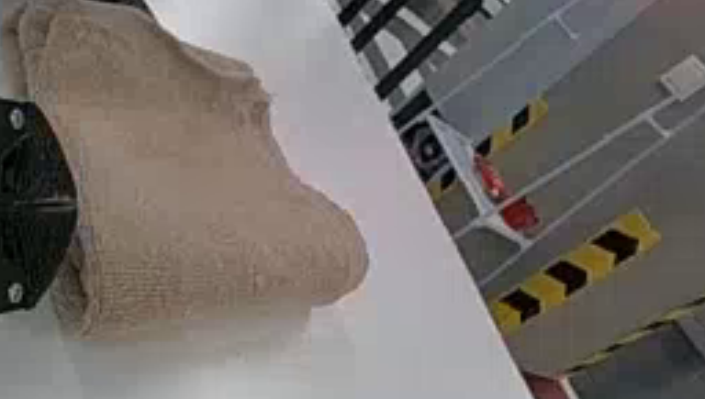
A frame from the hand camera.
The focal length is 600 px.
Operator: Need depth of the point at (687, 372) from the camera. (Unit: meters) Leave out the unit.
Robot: 5.074
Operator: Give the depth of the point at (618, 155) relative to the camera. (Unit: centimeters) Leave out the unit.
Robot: 215.9
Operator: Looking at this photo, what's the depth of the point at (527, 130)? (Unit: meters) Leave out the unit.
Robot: 2.449
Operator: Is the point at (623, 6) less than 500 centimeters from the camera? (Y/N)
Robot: Y
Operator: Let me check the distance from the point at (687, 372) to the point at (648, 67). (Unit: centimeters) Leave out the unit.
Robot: 377.1
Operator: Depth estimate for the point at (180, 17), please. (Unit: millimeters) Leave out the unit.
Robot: 510
